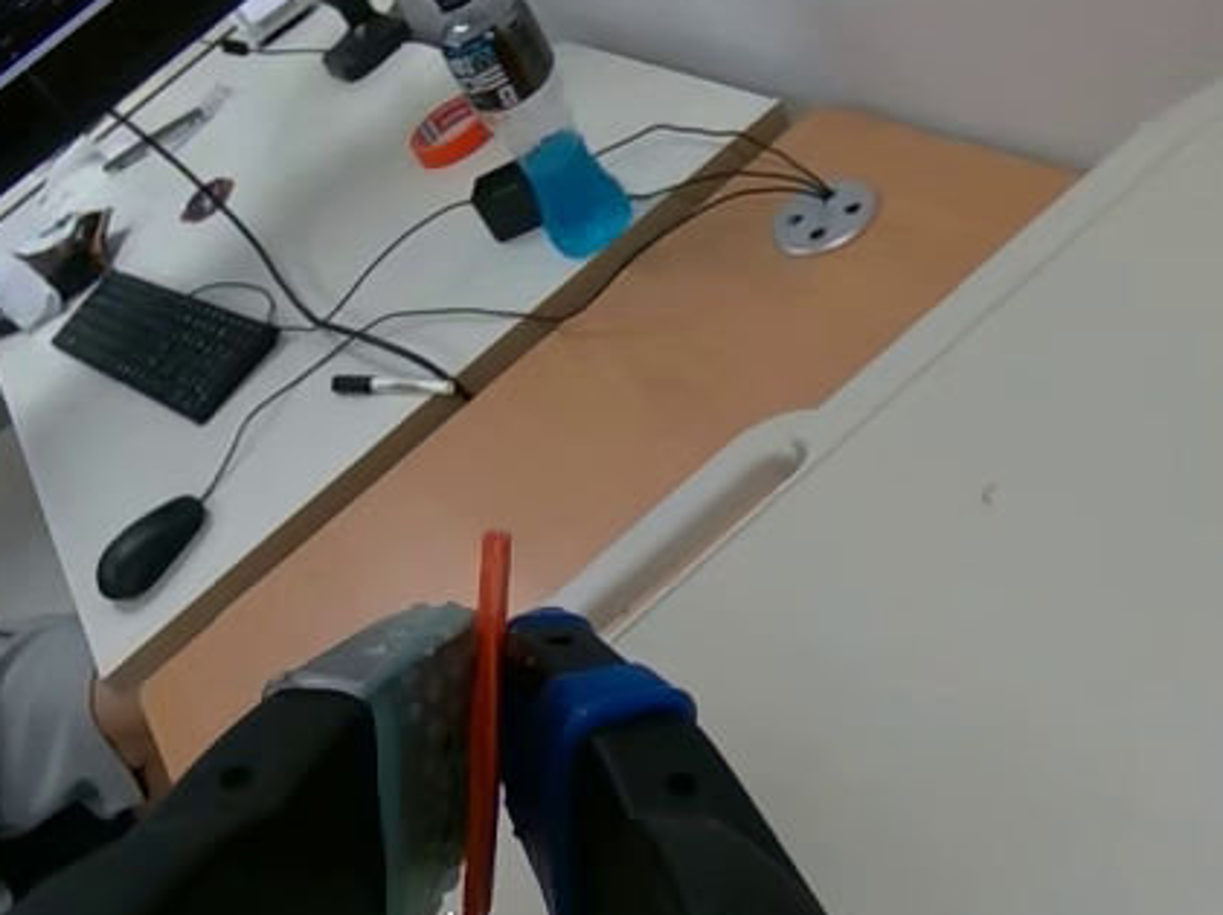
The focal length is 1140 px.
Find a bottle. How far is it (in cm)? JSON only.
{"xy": [501, 53], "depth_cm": 77.2}
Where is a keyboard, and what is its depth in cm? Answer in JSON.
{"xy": [169, 344], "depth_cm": 110.9}
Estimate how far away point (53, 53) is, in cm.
107.2
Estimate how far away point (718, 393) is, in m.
0.750
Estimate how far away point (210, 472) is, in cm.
95.9
